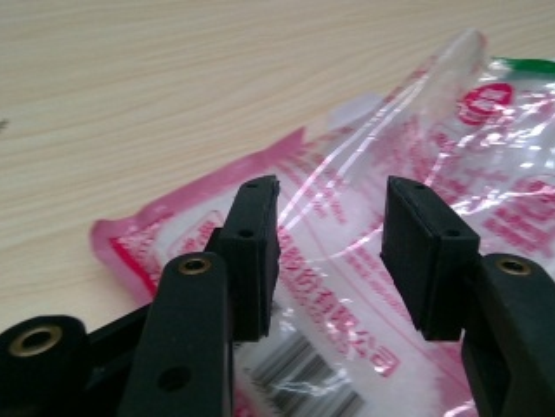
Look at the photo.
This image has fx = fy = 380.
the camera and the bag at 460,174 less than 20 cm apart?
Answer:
Yes
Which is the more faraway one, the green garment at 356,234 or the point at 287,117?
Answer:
Can't see any green garment
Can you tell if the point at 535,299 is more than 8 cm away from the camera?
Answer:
No
